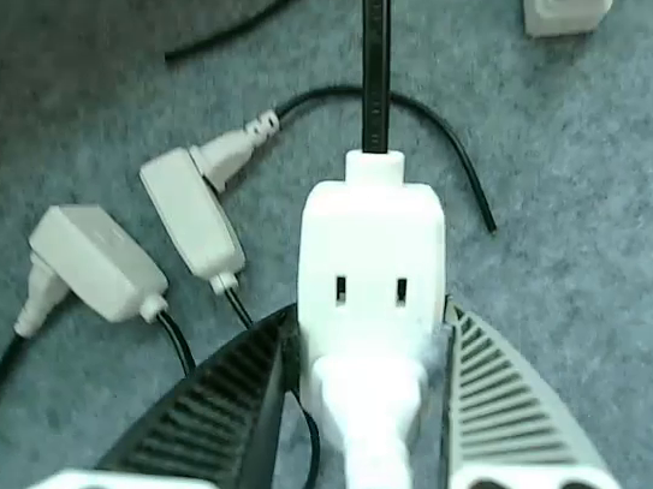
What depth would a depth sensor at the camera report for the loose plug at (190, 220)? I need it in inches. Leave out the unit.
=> 8.4
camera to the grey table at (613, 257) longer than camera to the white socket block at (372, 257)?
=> yes
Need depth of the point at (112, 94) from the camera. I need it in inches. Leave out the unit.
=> 10.0
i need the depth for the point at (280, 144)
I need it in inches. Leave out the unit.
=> 9.4
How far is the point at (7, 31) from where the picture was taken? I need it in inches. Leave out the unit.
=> 10.4
